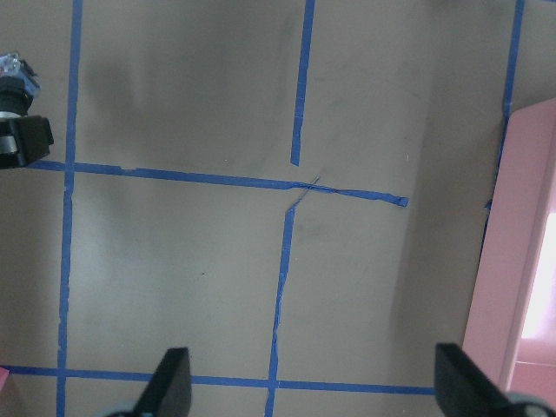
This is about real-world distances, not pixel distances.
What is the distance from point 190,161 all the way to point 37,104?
0.169m

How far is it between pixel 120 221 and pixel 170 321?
0.127 meters

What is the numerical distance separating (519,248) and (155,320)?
0.397 m

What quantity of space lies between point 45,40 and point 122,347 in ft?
1.127

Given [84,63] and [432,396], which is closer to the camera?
[84,63]

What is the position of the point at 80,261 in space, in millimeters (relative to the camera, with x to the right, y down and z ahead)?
(-220, 58, 447)

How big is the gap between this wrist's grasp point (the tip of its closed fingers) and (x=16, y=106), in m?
0.296

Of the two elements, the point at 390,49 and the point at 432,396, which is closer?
the point at 390,49

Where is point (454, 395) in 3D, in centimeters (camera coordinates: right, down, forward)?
(5.6, 6.0, 12.9)

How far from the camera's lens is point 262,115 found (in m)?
0.441

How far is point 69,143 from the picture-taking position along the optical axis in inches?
16.97

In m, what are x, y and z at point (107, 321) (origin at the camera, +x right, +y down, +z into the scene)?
(-0.195, 0.126, 0.457)

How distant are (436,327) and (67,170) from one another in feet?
1.506

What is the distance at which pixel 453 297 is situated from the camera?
48.2 cm

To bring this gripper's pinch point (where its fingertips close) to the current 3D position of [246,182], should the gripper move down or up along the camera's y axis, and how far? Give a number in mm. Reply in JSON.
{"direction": "up", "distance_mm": 88}

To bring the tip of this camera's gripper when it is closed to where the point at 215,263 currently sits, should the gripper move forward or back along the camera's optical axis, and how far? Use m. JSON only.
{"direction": "forward", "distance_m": 0.297}

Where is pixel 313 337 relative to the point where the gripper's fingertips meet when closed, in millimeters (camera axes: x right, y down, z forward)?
(28, 93, 315)

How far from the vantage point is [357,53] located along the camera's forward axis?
0.439m

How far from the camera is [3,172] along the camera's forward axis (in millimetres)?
430

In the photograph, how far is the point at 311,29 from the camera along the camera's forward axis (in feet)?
1.422

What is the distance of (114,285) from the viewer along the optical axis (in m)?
0.452

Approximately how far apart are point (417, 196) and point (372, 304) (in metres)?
0.136

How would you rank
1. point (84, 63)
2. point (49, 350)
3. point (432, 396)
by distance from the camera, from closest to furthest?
point (84, 63), point (49, 350), point (432, 396)

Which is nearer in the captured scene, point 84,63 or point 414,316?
point 84,63

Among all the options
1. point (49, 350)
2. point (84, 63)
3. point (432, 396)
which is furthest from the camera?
point (432, 396)

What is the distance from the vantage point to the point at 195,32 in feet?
1.398

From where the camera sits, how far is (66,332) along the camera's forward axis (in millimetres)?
455
